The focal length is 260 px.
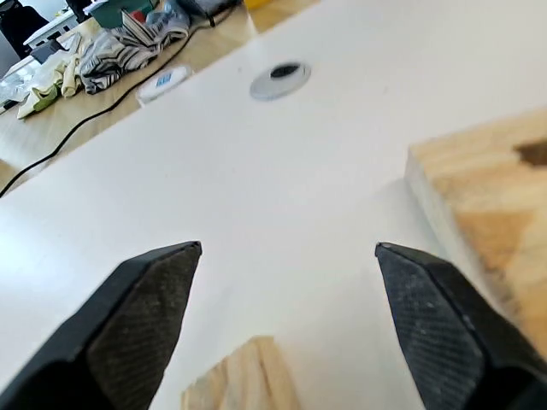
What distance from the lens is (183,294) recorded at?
0.283 ft

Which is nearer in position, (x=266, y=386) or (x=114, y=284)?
(x=114, y=284)

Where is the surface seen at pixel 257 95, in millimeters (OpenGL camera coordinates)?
(-27, 143, -284)

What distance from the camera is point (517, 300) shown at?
8.1 centimetres

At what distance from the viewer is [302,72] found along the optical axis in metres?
0.284

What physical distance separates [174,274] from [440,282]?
73mm

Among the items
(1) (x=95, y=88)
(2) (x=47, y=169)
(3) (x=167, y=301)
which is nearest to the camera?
(3) (x=167, y=301)

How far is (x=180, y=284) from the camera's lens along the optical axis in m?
0.084

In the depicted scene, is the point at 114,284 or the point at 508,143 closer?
the point at 114,284

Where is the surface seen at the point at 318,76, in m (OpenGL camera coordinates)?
(0.037, 0.156, -0.271)

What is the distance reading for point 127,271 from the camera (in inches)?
2.60

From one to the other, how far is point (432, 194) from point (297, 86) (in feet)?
0.675

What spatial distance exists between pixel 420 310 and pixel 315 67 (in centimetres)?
29.2

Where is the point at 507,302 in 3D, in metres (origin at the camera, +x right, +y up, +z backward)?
(0.071, -0.024, -0.082)

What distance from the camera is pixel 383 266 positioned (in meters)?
0.091

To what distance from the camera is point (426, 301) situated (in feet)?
0.214

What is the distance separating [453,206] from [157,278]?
11.2 centimetres

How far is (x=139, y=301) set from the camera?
6.2 cm

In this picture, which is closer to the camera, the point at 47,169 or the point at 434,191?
the point at 434,191

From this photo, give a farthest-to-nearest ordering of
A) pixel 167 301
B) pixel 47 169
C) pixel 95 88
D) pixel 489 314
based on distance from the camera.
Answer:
pixel 95 88
pixel 47 169
pixel 167 301
pixel 489 314

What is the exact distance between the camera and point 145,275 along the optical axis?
6.6 centimetres

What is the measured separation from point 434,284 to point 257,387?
0.251 ft
